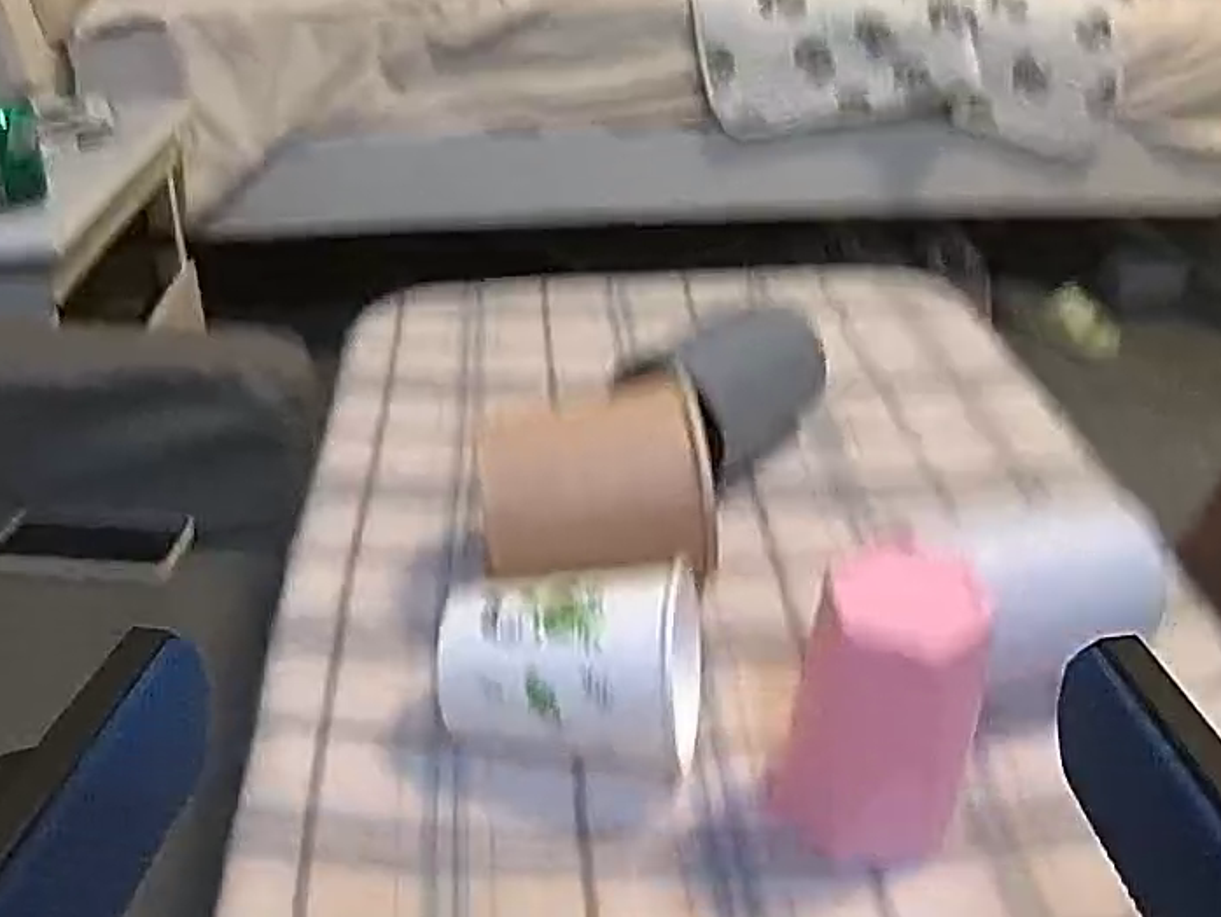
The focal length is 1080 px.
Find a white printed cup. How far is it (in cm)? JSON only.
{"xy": [571, 667], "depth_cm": 33.1}
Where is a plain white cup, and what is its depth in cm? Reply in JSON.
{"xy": [1071, 587], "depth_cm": 34.9}
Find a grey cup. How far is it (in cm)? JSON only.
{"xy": [756, 377], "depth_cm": 50.1}
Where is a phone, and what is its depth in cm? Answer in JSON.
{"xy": [90, 543], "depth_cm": 74.5}
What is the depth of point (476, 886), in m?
0.310
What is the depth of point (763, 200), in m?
1.524
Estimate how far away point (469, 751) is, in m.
0.361
